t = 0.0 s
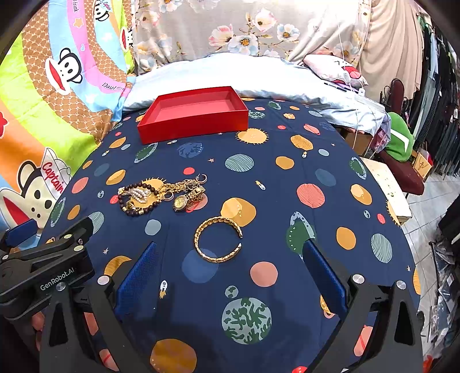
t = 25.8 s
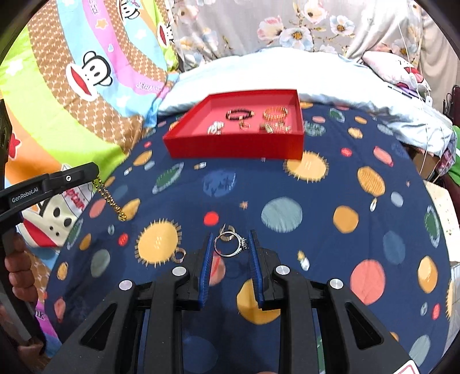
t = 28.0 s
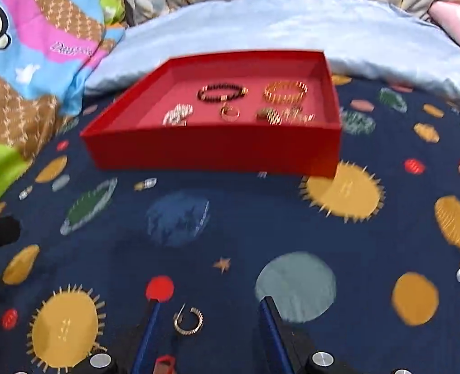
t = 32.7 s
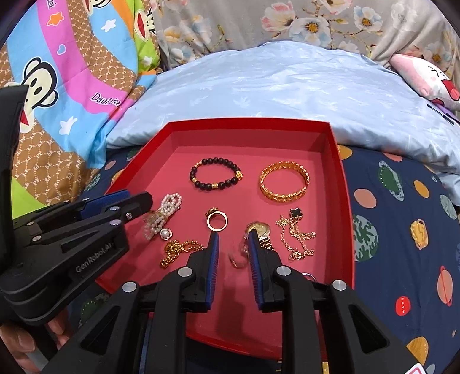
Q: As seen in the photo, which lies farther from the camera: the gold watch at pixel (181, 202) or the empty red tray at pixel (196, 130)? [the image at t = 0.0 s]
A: The empty red tray.
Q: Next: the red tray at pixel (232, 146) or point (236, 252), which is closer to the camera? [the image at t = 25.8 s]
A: Point (236, 252).
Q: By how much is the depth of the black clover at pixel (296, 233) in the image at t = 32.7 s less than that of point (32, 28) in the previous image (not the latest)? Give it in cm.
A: 32.0 cm.
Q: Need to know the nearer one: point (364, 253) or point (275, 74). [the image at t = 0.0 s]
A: Point (364, 253).
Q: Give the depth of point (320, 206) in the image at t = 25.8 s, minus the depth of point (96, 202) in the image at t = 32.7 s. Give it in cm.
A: 7.3 cm.
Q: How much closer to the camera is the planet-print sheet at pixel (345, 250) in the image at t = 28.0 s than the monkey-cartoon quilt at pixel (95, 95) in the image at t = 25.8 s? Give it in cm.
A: 20.7 cm.
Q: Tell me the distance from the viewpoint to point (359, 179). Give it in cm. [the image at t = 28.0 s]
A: 22.1 cm.
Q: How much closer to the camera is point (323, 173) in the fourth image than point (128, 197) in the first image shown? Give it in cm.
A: 5.4 cm.
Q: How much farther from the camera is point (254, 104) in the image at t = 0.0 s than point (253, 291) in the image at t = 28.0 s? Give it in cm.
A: 34.5 cm.
